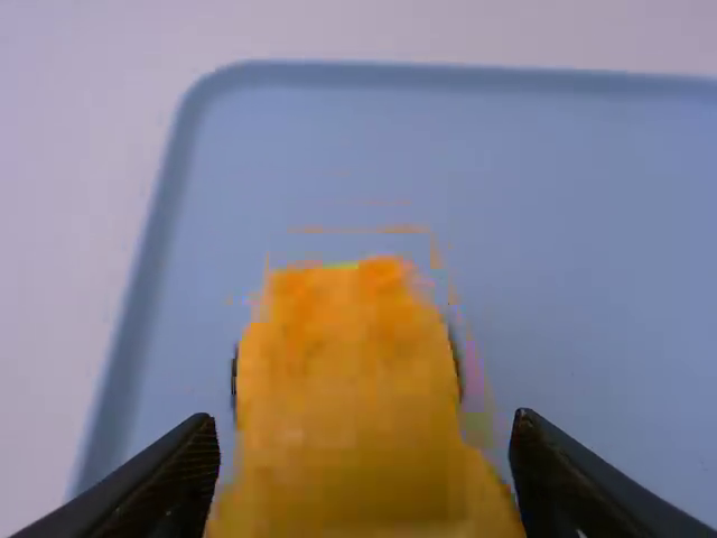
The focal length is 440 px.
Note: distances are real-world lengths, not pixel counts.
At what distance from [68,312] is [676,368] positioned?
0.217 m

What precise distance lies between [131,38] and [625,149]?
9.95 inches

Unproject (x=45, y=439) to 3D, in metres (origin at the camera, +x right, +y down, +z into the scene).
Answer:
(-0.099, 0.052, 0.137)

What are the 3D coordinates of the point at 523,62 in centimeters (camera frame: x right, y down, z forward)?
(8.6, -11.2, 23.0)

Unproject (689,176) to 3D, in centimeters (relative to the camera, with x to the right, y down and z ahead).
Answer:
(14.4, -4.3, 18.9)

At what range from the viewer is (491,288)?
0.163 meters

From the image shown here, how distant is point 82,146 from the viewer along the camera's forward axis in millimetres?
194

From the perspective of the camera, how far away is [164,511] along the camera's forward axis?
0.072 meters

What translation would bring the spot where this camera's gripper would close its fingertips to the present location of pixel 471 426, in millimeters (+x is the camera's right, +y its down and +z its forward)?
(35, 14, 46)

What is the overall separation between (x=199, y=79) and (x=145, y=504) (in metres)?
0.201

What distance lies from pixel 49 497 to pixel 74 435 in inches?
0.69

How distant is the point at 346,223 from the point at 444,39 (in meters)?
0.134

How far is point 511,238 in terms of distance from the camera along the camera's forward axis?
0.173m

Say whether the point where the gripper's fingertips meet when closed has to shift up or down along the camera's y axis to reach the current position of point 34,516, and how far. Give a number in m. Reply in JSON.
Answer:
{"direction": "down", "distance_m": 0.036}

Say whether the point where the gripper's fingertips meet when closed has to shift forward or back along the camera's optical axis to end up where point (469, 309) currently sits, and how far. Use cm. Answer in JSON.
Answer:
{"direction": "forward", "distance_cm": 6.4}

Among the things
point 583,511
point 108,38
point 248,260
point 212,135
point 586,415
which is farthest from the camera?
point 108,38

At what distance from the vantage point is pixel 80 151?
0.193m

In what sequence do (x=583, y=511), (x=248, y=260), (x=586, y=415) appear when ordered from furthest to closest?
(x=248, y=260) → (x=586, y=415) → (x=583, y=511)

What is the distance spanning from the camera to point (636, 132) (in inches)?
7.90

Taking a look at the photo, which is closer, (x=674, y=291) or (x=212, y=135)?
(x=674, y=291)

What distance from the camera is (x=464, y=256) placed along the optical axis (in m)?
0.169

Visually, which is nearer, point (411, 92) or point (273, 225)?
point (273, 225)

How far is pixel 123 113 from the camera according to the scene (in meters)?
0.204

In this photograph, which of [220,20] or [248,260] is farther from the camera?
[220,20]

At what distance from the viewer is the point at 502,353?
0.498 feet

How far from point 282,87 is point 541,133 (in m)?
0.123

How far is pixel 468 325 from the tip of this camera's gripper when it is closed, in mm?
74
